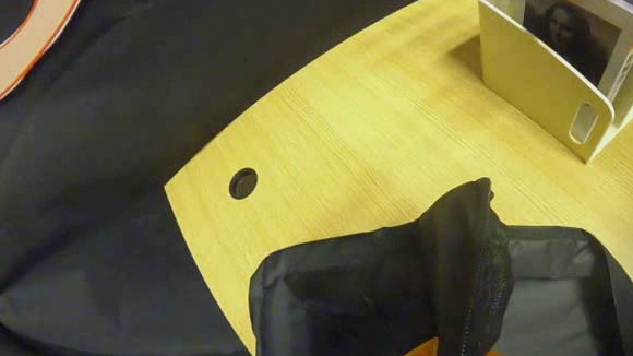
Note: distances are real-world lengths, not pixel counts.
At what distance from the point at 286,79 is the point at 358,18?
18.0 cm

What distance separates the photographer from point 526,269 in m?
0.309

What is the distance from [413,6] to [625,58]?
0.483m

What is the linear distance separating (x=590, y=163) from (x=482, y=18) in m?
0.263

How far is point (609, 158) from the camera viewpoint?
345 mm

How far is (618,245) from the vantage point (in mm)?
294

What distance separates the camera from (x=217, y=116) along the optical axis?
1.971ft

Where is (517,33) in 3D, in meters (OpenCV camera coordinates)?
(0.205, -0.193, 0.312)

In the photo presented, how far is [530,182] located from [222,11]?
0.504 meters

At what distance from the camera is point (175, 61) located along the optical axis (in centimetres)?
46.6

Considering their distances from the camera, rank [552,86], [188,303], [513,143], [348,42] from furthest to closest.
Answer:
1. [188,303]
2. [348,42]
3. [513,143]
4. [552,86]

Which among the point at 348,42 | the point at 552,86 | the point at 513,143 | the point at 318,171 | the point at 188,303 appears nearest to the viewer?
the point at 552,86

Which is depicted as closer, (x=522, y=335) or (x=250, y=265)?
(x=522, y=335)

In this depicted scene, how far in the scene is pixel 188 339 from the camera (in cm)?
79.2

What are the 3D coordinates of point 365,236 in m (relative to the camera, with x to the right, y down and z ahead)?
(0.055, 0.076, 0.396)

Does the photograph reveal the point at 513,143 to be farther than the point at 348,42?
No

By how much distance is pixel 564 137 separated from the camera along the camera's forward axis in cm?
36.7

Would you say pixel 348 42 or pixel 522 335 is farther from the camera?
pixel 348 42

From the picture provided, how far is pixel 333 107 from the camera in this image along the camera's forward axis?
0.560 m

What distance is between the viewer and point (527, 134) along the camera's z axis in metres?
0.411

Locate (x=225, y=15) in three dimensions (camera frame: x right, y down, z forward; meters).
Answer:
(-0.152, -0.259, 0.447)

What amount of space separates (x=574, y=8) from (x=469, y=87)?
236 mm

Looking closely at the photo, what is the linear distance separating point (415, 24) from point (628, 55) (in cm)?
42.6
